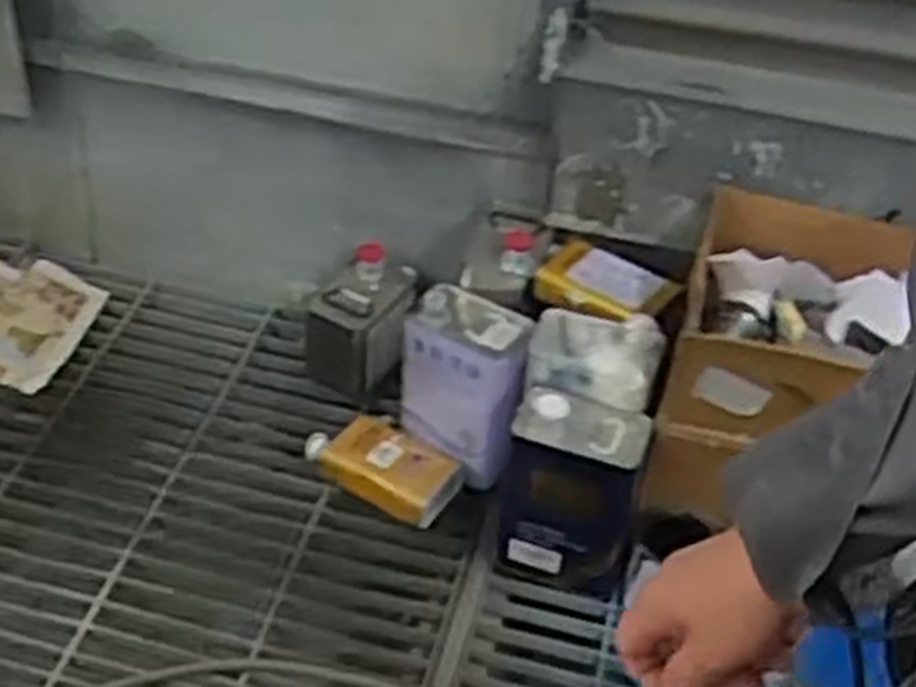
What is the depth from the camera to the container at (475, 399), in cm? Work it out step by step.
Edge pixels: (498, 304), (466, 484)
Real size across the line of sight ≈ 25.2 cm
Size in the image = sqrt((498 - 466)^2 + (484 - 304)^2) = 183 px
Focal length ≈ 1240 px
Distance from the camera = focal length * real size / size in the image = 1240 * 25.2 / 183 = 170.8 cm
